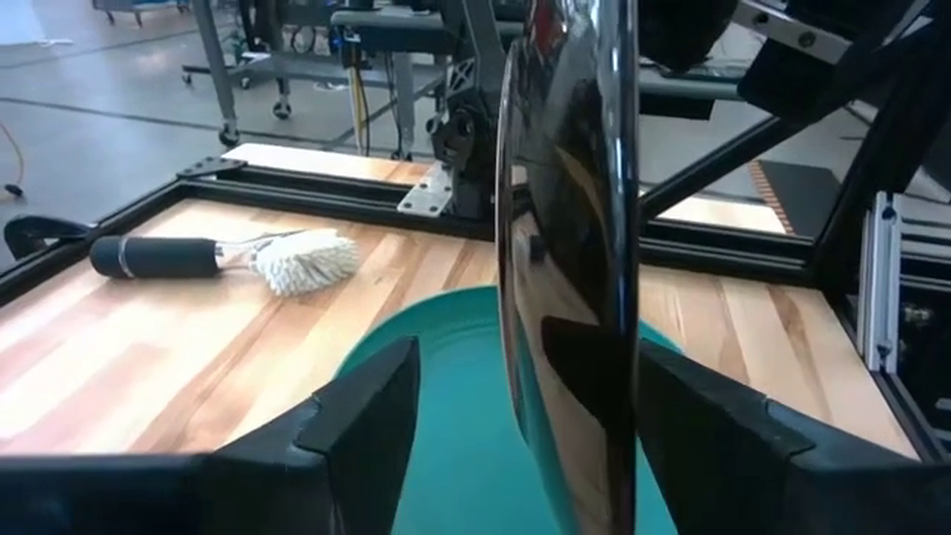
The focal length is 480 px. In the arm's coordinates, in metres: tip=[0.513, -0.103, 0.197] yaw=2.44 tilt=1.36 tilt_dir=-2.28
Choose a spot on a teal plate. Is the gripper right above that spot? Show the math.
Teal plate: pixel (473, 491)
Going straight down, the gripper lands at: (524, 355)
Error right in the picture ≈ -0.003 m
Error up in the picture ≈ 0.087 m (measured in the arm's xy plane; from this camera angle, the point appears below the landing spot)
Picture right, in the arm's axes = (cos(yaw), sin(yaw)) = (cos(2.44), sin(2.44)) = (-0.764, 0.645)
Picture up, in the arm's axes = (-sin(yaw), cos(yaw)) = (-0.645, -0.764)
Move = error right · picture right + error up · picture up = -0.003 · (-0.764, 0.645) + 0.087 · (-0.645, -0.764) = (-0.054, -0.068) m
New position = tip + move = (0.513, -0.103) + (-0.054, -0.068) = (0.459, -0.171) m
Distance to move = √((-0.054)² + (-0.068)²) = 0.087 m
Lined up (within 0.02 m)? 0.087 ≥ 0.02, so no
